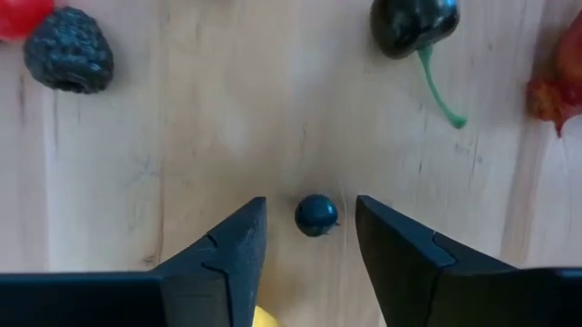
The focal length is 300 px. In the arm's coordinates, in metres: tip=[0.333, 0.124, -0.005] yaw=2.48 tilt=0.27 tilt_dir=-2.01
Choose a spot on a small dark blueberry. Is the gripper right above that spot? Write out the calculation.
Small dark blueberry: pixel (316, 215)
Where the gripper would land: (317, 212)
Offset right in the image ≈ -0.001 m
Offset up in the image ≈ -0.001 m
Image right, in the arm's axes = (cos(yaw), sin(yaw)) = (cos(2.48), sin(2.48)) = (-0.789, 0.614)
Image up, in the arm's axes = (-sin(yaw), cos(yaw)) = (-0.614, -0.789)
Move = offset right * image right + offset up * image up = -0.001 * (-0.789, 0.614) + (-0.001) * (-0.614, -0.789) = (0.001, 0.000) m
New position = tip + move = (0.333, 0.124) + (0.001, 0.000) = (0.334, 0.124) m
Distance to move = sqrt(0.001^2 + 0.000^2) = 0.001 m
Lined up (within 0.02 m)? 0.001 < 0.02, so yes
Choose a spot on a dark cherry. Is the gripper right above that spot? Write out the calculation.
Dark cherry: pixel (414, 22)
Where the gripper would land: (317, 212)
Offset right in the image ≈ 0.027 m
Offset up in the image ≈ 0.061 m
Image right, in the arm's axes = (cos(yaw), sin(yaw)) = (cos(2.48), sin(2.48)) = (-0.789, 0.614)
Image up, in the arm's axes = (-sin(yaw), cos(yaw)) = (-0.614, -0.789)
Move = offset right * image right + offset up * image up = 0.027 * (-0.789, 0.614) + 0.061 * (-0.614, -0.789) = (-0.059, -0.032) m
New position = tip + move = (0.333, 0.124) + (-0.059, -0.032) = (0.274, 0.092) m
Distance to move = sqrt((-0.059)^2 + (-0.032)^2) = 0.067 m
Lined up (within 0.02 m)? 0.067 >= 0.02, so no
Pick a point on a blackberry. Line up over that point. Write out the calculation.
Blackberry: pixel (67, 50)
Where the gripper would land: (317, 212)
Offset right in the image ≈ -0.077 m
Offset up in the image ≈ 0.054 m
Image right, in the arm's axes = (cos(yaw), sin(yaw)) = (cos(2.48), sin(2.48)) = (-0.789, 0.614)
Image up, in the arm's axes = (-sin(yaw), cos(yaw)) = (-0.614, -0.789)
Move = offset right * image right + offset up * image up = -0.077 * (-0.789, 0.614) + 0.054 * (-0.614, -0.789) = (0.028, -0.090) m
New position = tip + move = (0.333, 0.124) + (0.028, -0.090) = (0.361, 0.034) m
Distance to move = sqrt(0.028^2 + (-0.090)^2) = 0.094 m
Lined up before moving (within 0.02 m)? 0.094 >= 0.02, so no
